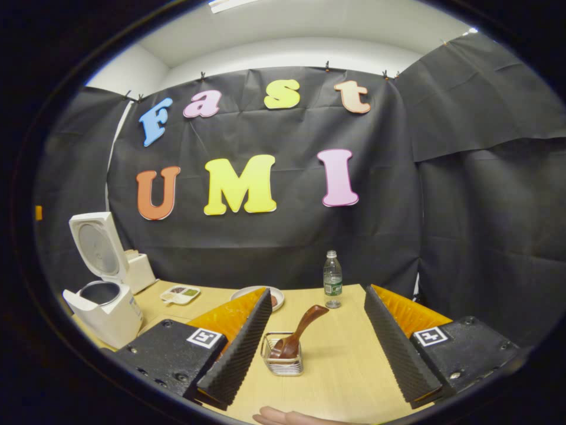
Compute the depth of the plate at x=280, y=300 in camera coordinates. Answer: 0.632 m
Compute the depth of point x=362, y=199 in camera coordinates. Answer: 0.837 m
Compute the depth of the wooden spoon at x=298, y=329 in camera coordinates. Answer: 0.288 m
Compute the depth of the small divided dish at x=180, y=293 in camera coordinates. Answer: 0.672 m
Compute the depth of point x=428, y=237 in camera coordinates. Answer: 0.713 m
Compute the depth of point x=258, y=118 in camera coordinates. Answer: 0.910 m
